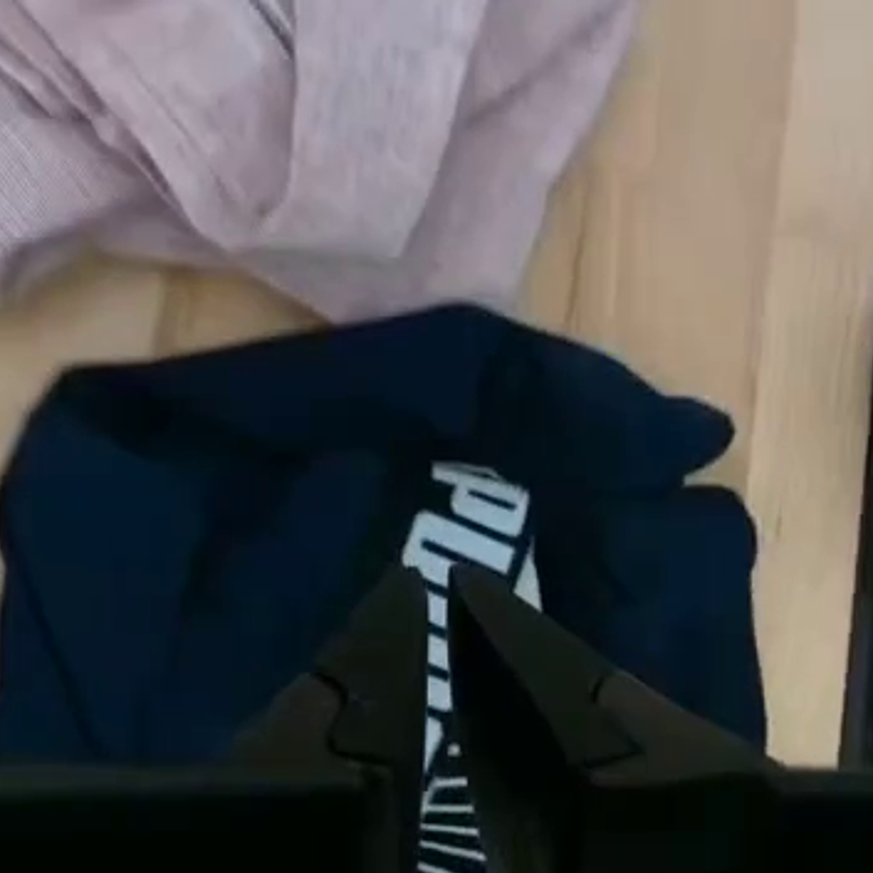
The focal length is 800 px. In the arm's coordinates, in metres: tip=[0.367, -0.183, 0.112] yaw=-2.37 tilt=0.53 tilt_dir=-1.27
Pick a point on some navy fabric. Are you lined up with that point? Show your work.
Navy fabric: pixel (204, 510)
Going straight down, the gripper lands at: (312, 577)
Error right in the image ~ -0.024 m
Error up in the image ~ 0.015 m
Image right, in the arm's axes = (cos(yaw), sin(yaw)) = (cos(-2.37), sin(-2.37)) = (-0.717, -0.697)
Image up, in the arm's axes = (-sin(yaw), cos(yaw)) = (0.697, -0.717)
Move = error right * image right + error up * image up = -0.024 * (-0.717, -0.697) + 0.015 * (0.697, -0.717) = (0.028, 0.006) m
Goal = tip + move = (0.367, -0.183) + (0.028, 0.006) = (0.395, -0.177) m
Length of the move = sqrt(0.028**2 + 0.006**2) = 0.029 m
Lined up (within 0.02 m)? 0.029 >= 0.02, so no
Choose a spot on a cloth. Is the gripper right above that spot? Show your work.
Cloth: pixel (312, 144)
Going straight down, the gripper lands at: (312, 577)
Error right in the image ~ -0.005 m
Error up in the image ~ 0.094 m
Image right, in the arm's axes = (cos(yaw), sin(yaw)) = (cos(-2.37), sin(-2.37)) = (-0.717, -0.697)
Image up, in the arm's axes = (-sin(yaw), cos(yaw)) = (0.697, -0.717)
Move = error right * image right + error up * image up = -0.005 * (-0.717, -0.697) + 0.094 * (0.697, -0.717) = (0.069, -0.064) m
Goal = tip + move = (0.367, -0.183) + (0.069, -0.064) = (0.436, -0.247) m
Length of the move = sqrt(0.069**2 + (-0.064)**2) = 0.094 m
Lined up (within 0.02 m)? 0.094 >= 0.02, so no
